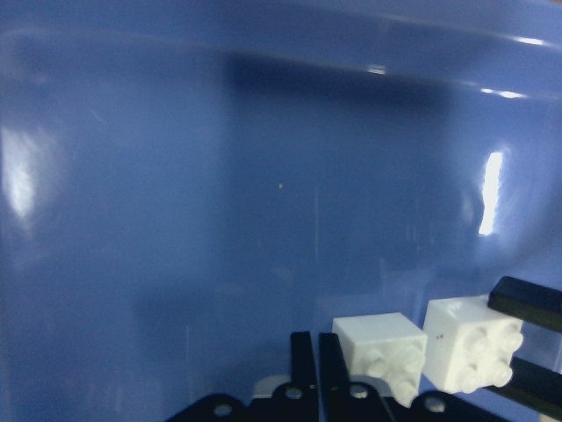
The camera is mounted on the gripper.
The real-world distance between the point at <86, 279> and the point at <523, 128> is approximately 17.9 cm.
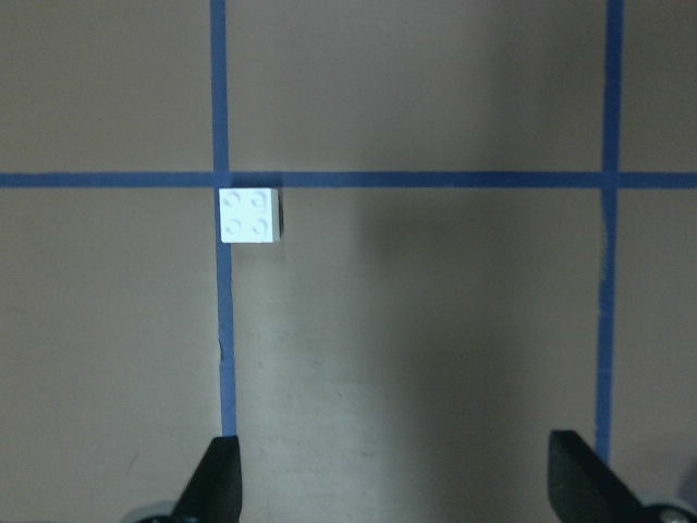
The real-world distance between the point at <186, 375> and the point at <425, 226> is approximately 18.6 cm.
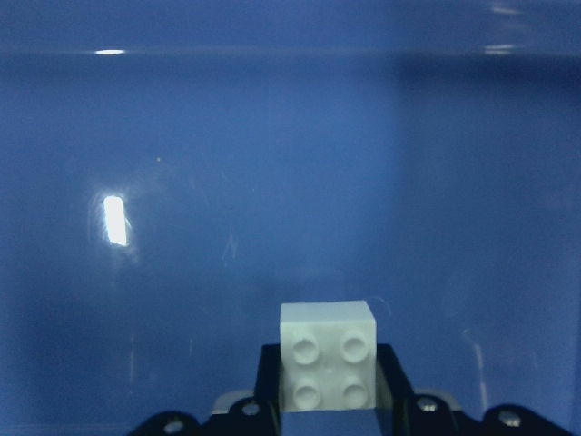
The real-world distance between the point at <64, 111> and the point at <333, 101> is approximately 10.5 cm.
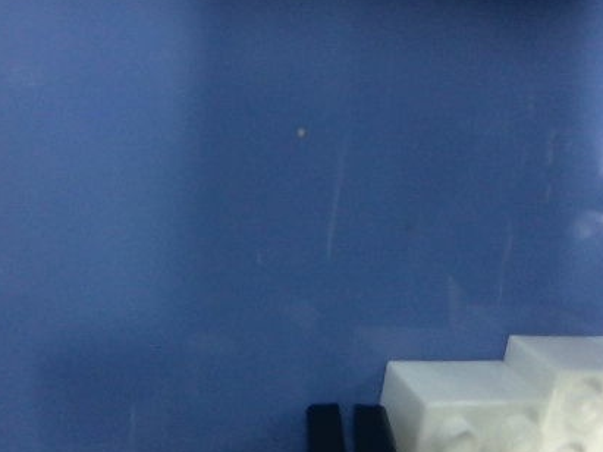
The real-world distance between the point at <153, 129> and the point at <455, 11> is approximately 6.7 cm.
